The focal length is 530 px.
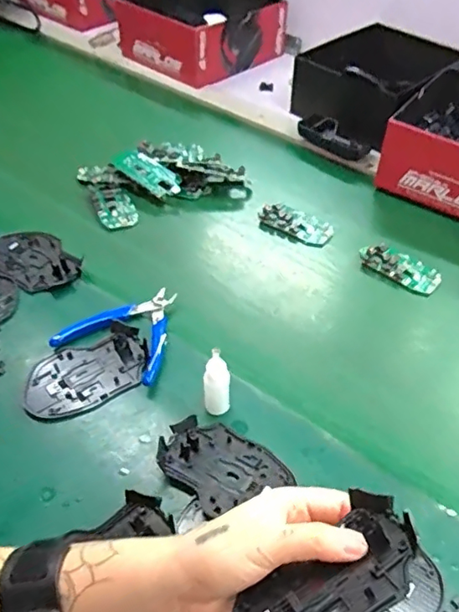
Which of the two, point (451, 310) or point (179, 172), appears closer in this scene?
point (451, 310)

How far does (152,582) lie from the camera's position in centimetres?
29.9

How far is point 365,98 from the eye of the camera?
0.837 meters

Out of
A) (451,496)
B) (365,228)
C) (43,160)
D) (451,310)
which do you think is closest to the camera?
(451,496)

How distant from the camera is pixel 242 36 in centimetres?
95.0

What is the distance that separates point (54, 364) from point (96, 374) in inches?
1.68

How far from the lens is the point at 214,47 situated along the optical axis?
3.030ft

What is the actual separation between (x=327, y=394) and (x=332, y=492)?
178 mm

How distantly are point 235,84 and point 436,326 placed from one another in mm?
591

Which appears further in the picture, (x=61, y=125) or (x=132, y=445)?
(x=61, y=125)

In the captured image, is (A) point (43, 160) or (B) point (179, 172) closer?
(B) point (179, 172)

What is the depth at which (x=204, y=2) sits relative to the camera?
107.0 centimetres

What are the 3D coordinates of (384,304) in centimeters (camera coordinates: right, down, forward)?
(17.3, 0.0, 57.9)

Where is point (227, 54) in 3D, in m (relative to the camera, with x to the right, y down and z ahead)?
(0.002, -0.420, 0.953)

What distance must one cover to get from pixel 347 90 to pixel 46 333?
1.947 ft

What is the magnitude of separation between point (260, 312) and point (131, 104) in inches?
22.72

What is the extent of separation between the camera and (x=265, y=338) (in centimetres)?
54.8

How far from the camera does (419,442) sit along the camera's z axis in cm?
45.8

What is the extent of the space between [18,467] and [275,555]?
25.5cm

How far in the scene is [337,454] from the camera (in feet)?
1.443

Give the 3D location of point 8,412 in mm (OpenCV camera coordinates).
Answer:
(-191, 96, 478)

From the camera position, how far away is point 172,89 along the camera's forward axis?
3.121 ft

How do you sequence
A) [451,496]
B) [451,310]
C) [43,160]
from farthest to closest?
[43,160], [451,310], [451,496]
